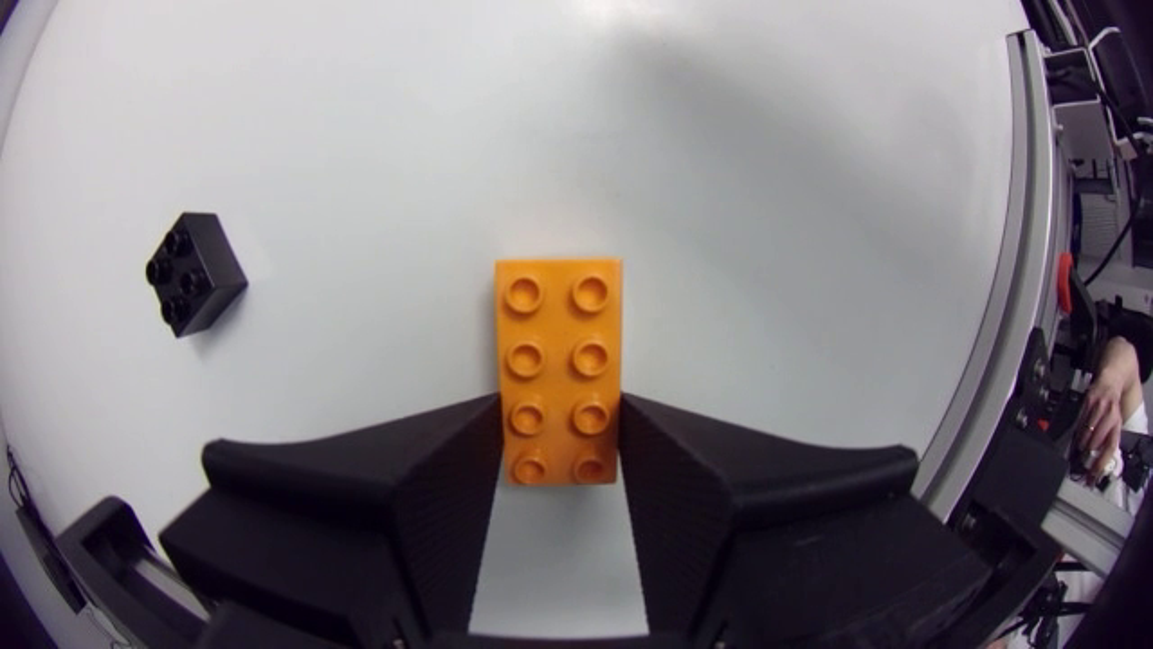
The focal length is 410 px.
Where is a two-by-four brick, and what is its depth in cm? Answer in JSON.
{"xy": [561, 368], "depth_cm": 10.2}
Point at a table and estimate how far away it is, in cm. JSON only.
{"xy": [539, 109], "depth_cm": 11.3}
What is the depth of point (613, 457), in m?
0.106
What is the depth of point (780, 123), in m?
0.117
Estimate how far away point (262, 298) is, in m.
0.114
